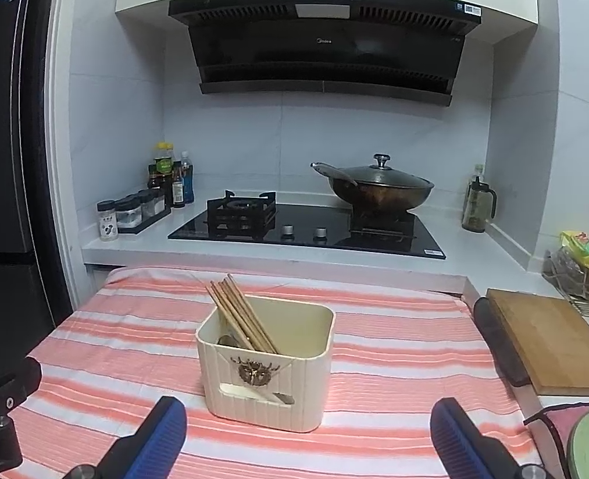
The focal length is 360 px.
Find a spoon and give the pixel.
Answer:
(228, 341)

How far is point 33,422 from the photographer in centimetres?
37.3

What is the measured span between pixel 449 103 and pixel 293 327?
3.652ft

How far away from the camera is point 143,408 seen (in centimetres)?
43.7

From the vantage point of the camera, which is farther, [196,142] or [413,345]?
[196,142]

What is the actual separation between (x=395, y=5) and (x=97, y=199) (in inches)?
40.13

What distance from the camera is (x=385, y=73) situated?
1.106 m

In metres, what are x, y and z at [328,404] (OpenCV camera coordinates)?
(0.048, 0.231, 0.465)

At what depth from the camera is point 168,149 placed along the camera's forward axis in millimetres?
1314

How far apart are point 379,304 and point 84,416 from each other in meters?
0.610

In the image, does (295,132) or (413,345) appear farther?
(295,132)

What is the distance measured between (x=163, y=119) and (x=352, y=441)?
1.354m

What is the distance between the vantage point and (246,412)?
0.419m

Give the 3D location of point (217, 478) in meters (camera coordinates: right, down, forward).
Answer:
(-0.093, 0.271, 0.339)

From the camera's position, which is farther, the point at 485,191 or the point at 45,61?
the point at 485,191

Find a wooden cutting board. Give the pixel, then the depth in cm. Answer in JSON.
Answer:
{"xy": [554, 340], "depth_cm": 47.8}

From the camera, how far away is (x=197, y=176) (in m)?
1.420

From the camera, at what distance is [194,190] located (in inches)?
56.72

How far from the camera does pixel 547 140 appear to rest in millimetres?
766
